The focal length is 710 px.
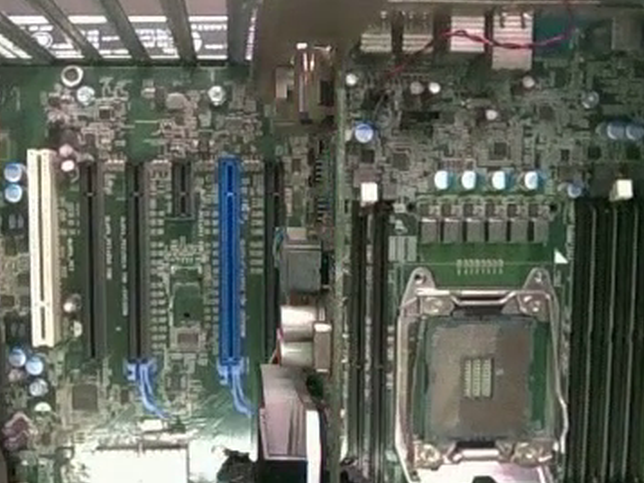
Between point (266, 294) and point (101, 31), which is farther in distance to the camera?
point (266, 294)

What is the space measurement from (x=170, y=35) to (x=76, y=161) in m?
0.077

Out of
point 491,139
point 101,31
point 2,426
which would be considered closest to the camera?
point 101,31

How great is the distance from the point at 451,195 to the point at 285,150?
0.079 m

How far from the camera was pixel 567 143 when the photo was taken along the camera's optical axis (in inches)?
13.34

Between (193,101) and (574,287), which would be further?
(574,287)

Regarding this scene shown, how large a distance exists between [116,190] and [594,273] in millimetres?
224

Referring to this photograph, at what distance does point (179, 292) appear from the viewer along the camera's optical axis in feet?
1.045

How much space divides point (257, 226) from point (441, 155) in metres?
0.090

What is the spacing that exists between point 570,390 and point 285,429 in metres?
0.243

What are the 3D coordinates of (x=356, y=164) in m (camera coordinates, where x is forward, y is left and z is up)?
(0.326, -0.015, 0.035)

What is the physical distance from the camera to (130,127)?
313 mm

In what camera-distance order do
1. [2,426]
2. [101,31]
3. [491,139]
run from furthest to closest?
[491,139] → [2,426] → [101,31]

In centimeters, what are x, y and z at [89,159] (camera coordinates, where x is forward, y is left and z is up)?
(31.0, 10.4, 3.7)

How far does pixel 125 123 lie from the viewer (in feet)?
1.027

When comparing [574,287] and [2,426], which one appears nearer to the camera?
[2,426]

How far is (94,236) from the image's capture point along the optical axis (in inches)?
12.19

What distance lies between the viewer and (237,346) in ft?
1.037

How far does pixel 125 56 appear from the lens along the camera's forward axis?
0.969 feet

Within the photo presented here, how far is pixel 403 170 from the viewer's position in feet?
1.079

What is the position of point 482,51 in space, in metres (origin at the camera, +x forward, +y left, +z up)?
(0.302, -0.065, 0.078)

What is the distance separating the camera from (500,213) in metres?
0.336

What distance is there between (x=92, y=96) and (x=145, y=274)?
3.26 inches
